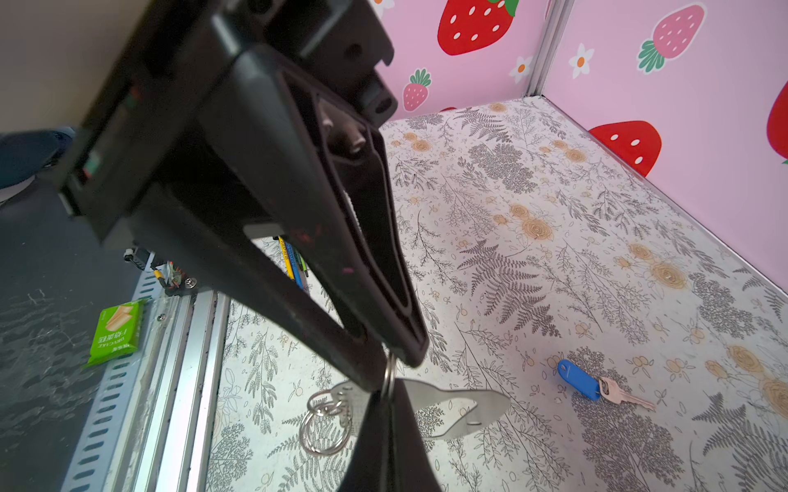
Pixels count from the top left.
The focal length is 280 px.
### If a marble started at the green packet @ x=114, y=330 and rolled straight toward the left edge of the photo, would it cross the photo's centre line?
No.

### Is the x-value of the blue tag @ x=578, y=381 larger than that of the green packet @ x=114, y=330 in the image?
Yes.

